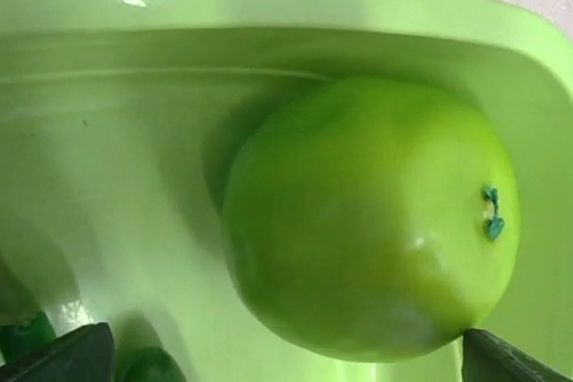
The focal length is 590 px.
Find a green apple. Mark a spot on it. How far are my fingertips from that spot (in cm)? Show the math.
Where the fingertips would meet: at (284, 339), depth ≈ 14.8 cm
Green apple: at (371, 216), depth ≈ 13.5 cm
Ahead = object depth - fingertip depth = 13.5 - 14.8 = -1.3 cm
Right of the fingertips ≈ 2.1 cm
Down from the fingertips ≈ -3.0 cm
Total distance = √(ahead² + right² + down²) = √((-1.3)² + 2.1² + (-3.0)²) = 3.9 cm
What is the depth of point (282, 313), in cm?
15.0
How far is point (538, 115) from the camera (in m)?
0.146
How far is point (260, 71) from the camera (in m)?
0.166
